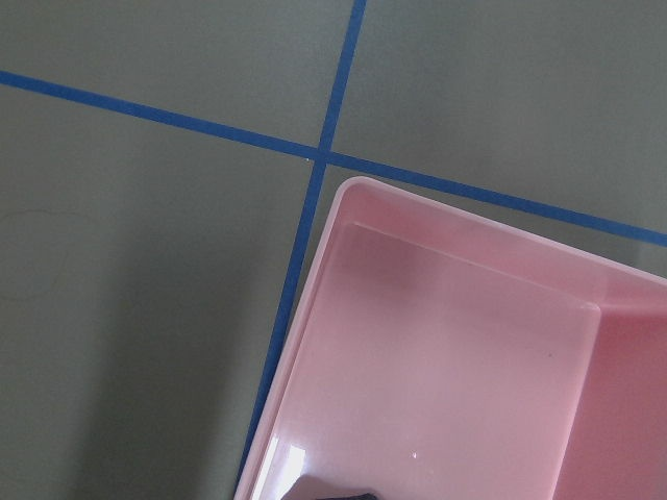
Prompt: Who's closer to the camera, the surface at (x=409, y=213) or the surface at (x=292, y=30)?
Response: the surface at (x=409, y=213)

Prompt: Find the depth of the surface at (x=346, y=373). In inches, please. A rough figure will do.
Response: 15 inches

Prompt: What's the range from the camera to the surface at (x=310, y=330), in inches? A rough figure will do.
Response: 15 inches

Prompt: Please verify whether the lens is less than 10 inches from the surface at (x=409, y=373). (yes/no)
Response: no

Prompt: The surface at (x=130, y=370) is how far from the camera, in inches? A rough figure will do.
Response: 14 inches

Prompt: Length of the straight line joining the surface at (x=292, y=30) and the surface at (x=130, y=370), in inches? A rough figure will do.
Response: 12 inches

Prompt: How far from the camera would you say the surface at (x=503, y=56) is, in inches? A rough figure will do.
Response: 16 inches

